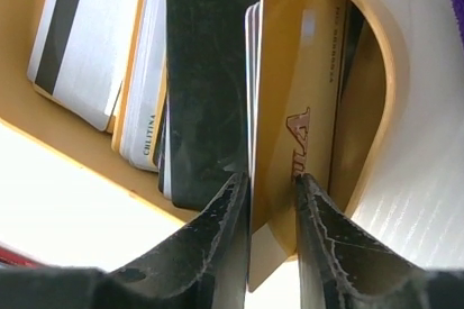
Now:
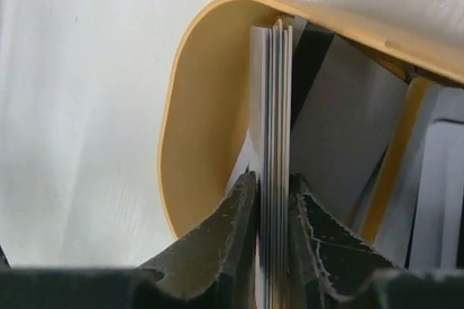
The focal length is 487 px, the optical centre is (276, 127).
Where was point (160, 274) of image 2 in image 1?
on the gripper
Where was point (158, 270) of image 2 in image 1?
on the gripper
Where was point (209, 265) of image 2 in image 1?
on the gripper
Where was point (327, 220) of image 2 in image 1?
on the gripper
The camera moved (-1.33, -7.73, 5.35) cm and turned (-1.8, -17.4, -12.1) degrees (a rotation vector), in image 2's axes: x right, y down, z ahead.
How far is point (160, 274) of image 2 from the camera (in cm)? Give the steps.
In image 1: it moves with the camera, so can't triangulate
Depth ≈ 7.4 cm
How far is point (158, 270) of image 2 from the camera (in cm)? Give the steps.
In image 1: it moves with the camera, so can't triangulate
Depth ≈ 7.6 cm
